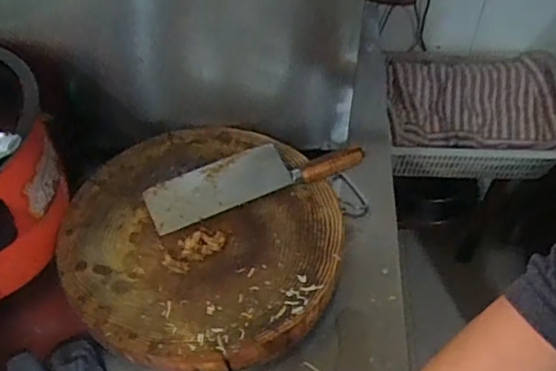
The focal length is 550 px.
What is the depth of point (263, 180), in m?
0.785
